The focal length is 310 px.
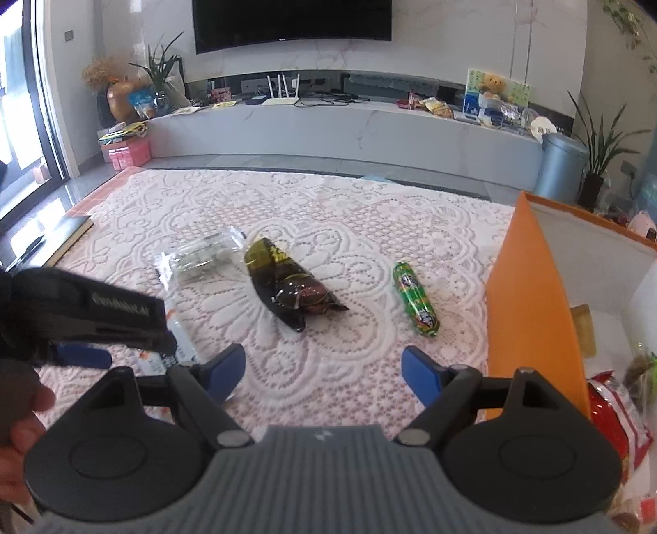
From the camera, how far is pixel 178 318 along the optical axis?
27.7 cm

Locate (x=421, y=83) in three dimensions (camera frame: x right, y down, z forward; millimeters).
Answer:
(557, -1121, 1472)

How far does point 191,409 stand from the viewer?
6.6 cm

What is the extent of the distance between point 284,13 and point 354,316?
1785mm

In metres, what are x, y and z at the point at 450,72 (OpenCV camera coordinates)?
(0.701, -1.144, 1.343)

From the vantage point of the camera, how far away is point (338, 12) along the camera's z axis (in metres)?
1.180

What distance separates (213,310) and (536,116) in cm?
188.3

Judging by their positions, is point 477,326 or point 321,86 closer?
point 477,326

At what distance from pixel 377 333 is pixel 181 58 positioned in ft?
7.512

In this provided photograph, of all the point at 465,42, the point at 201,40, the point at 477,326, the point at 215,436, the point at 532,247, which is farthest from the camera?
the point at 201,40

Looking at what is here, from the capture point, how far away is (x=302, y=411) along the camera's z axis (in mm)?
214

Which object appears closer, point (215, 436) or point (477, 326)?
point (215, 436)

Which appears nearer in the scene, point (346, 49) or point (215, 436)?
point (215, 436)

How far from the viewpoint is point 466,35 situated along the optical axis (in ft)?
3.793

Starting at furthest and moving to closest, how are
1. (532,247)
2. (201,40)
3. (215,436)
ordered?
(201,40), (532,247), (215,436)

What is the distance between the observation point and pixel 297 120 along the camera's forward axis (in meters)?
1.528

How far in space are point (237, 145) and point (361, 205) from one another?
61.44 inches

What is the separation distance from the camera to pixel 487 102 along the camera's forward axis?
130.2cm

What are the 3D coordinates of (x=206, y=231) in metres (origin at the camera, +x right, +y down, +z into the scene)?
(-0.157, -0.062, 0.391)

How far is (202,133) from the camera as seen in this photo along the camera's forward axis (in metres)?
1.690

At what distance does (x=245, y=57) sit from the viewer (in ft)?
5.027

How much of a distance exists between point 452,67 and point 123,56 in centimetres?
234.3

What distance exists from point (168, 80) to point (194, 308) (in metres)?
2.171
